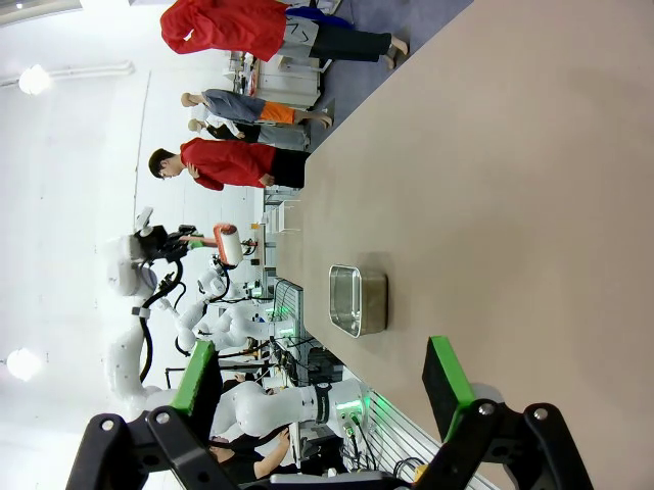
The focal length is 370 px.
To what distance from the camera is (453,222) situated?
0.463 m

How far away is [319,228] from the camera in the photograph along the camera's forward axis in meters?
1.087

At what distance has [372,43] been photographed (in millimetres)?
2266

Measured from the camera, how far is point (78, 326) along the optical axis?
378.5 centimetres

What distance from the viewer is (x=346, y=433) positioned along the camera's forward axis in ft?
3.462

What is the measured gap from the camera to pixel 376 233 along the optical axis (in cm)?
69.4

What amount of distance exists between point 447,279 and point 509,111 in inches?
9.02

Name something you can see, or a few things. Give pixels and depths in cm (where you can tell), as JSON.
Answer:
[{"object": "table", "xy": [511, 184], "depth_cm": 35.9}, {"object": "pan", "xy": [358, 298]}]

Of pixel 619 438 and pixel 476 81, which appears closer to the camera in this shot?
pixel 619 438

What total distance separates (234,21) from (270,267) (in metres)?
3.093

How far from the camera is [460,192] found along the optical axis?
446 mm

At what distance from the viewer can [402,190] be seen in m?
0.596

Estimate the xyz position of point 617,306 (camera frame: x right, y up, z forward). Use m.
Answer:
(0.233, -0.046, 0.231)

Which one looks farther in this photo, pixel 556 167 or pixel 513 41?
pixel 513 41

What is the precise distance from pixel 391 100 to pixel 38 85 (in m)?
3.479

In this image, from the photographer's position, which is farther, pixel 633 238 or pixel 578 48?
pixel 578 48

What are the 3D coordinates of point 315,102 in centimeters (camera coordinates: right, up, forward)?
(-14.5, 171.2, 409.7)

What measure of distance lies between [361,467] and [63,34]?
5212mm
